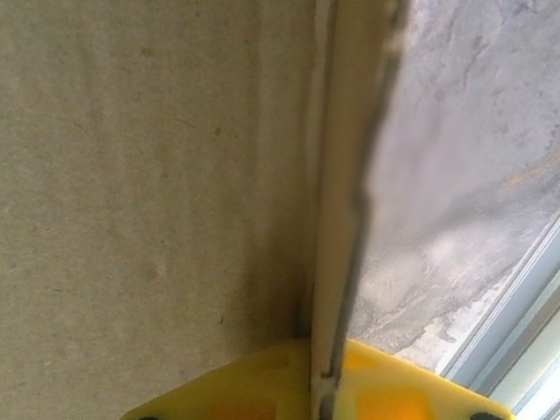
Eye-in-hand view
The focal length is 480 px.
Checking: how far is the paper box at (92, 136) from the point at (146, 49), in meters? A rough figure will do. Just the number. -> 0.02
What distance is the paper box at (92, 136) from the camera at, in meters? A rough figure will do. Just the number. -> 0.08
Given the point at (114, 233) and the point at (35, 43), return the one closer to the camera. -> point at (35, 43)
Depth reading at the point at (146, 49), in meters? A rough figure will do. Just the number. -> 0.07
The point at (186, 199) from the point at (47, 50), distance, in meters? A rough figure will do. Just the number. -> 0.03
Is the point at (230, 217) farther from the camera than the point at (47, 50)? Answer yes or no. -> Yes
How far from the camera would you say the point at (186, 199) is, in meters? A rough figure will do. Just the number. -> 0.09
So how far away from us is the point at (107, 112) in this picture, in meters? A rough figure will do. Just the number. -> 0.08
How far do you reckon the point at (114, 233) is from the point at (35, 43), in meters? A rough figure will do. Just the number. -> 0.04
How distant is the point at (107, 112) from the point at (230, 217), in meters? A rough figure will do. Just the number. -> 0.03
